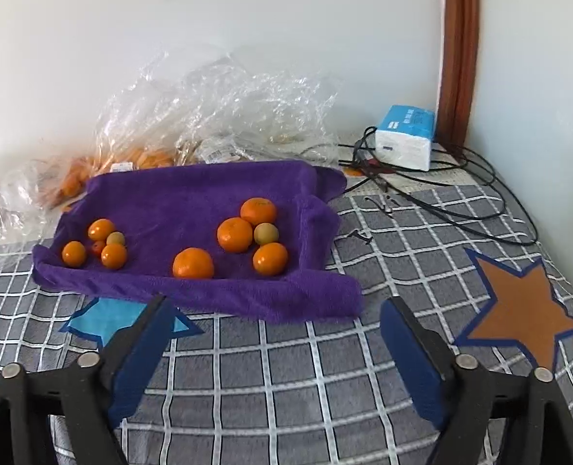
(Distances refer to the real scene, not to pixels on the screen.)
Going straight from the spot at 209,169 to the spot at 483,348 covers 15.7 inches.
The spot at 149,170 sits 16.4 inches from the camera.
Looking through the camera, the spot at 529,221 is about 14.4 inches away.
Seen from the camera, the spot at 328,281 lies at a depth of 9.8 inches.
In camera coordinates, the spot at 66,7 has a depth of 12.2 inches.
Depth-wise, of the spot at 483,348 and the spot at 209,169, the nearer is the spot at 483,348.
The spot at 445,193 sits 15.1 inches from the camera.
